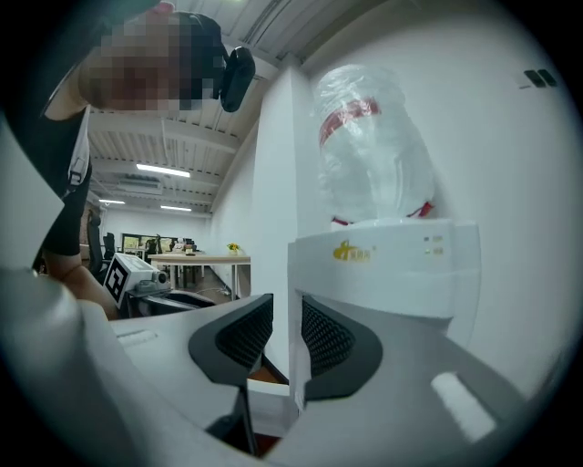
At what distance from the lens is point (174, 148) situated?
2.23m

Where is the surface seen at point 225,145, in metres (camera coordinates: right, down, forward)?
(-1.193, -1.525, 2.162)

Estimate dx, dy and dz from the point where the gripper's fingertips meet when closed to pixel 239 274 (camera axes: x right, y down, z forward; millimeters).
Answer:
(-798, 653, 1915)

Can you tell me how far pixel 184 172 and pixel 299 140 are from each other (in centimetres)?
291.4

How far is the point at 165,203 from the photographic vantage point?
159.78 inches

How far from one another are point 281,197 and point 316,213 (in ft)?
0.65

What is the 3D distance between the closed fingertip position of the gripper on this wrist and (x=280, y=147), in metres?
0.83

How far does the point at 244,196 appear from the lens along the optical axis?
1.90m

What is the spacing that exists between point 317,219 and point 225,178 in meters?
3.18

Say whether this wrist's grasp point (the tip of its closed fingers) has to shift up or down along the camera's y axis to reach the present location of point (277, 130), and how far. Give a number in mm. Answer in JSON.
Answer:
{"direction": "up", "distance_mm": 701}

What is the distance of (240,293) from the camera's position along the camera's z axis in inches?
78.22

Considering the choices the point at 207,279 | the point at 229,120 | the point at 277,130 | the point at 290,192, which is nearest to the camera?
the point at 290,192

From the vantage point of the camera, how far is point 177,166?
9.358ft

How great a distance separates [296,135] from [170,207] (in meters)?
5.74

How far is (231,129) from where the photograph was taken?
2.10 metres

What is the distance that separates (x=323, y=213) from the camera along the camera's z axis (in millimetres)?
675

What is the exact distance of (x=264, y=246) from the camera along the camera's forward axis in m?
0.81

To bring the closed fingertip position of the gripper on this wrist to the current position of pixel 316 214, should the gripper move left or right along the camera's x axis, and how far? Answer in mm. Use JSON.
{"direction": "right", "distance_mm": 128}

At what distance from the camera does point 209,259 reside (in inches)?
43.68

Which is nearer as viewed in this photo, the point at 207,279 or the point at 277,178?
the point at 277,178

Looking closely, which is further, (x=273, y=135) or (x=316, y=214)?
(x=273, y=135)

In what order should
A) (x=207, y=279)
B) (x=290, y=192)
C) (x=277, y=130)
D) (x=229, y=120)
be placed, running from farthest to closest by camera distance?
(x=207, y=279), (x=229, y=120), (x=277, y=130), (x=290, y=192)

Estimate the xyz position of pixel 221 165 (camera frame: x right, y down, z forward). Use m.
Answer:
(-1.788, -1.644, 3.183)

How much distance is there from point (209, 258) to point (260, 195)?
0.74 meters

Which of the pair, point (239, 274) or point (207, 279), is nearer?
point (239, 274)

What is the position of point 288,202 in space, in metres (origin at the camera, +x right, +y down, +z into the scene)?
(-0.011, -0.120, 0.631)

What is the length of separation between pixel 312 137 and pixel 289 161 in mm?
270
